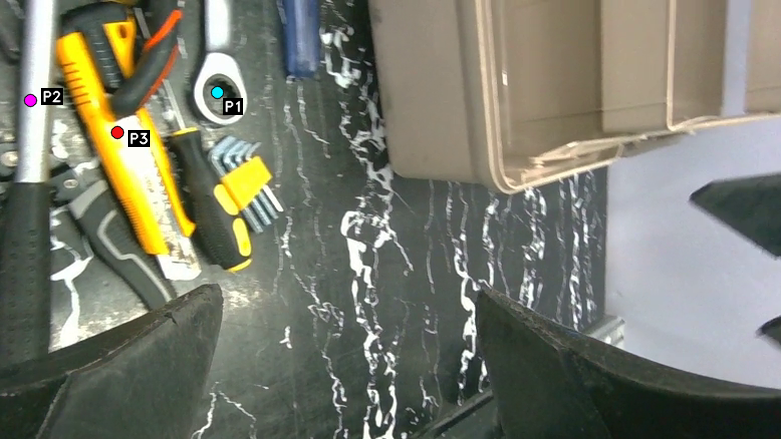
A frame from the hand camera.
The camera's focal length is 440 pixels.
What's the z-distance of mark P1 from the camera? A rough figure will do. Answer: The depth is 26cm.
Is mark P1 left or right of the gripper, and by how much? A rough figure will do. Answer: It's 8cm to the left.
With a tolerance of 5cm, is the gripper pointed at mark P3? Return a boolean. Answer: False
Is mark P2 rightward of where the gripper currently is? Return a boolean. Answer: False
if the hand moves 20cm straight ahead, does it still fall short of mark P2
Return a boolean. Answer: False
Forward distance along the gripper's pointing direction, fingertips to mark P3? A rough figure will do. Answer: Around 10cm forward.
